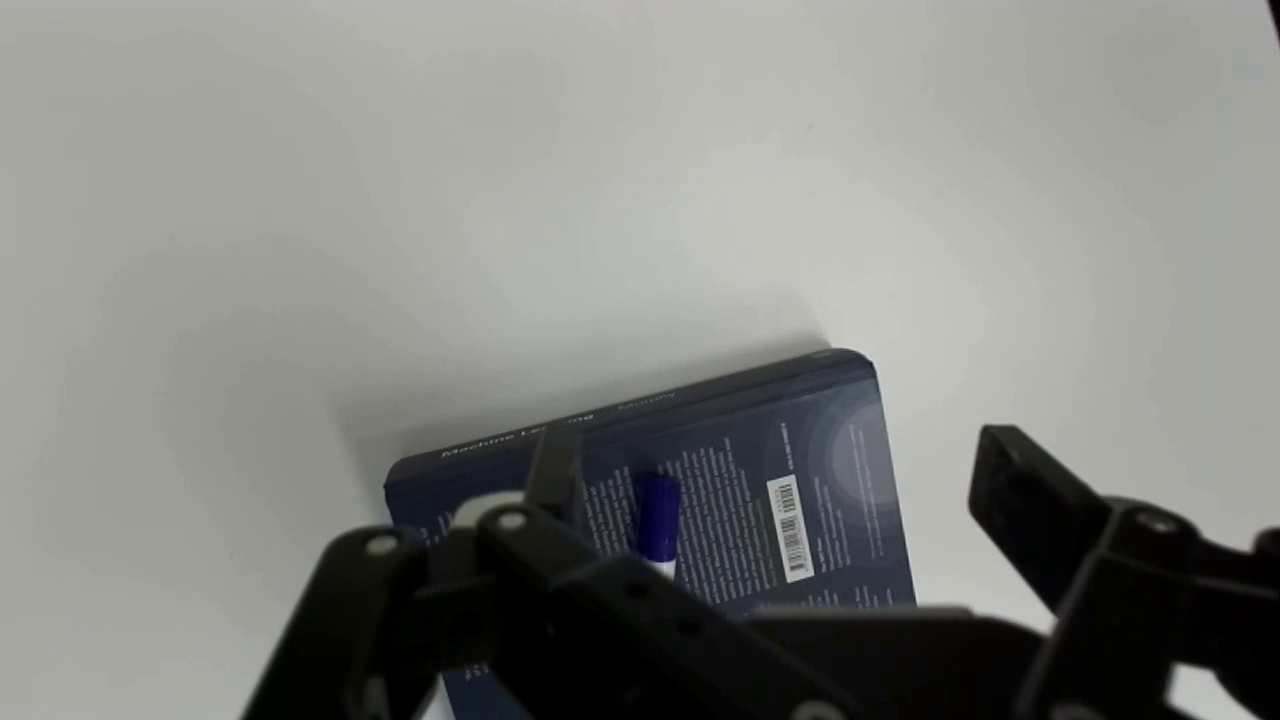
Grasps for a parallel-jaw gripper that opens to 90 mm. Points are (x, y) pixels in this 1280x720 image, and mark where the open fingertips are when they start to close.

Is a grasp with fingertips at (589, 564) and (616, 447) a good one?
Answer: No

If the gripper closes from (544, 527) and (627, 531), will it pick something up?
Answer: No

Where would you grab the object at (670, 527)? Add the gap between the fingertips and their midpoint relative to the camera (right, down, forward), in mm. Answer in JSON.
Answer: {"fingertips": [[615, 512], [697, 511]], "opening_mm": 39, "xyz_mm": [6, 70, 343]}

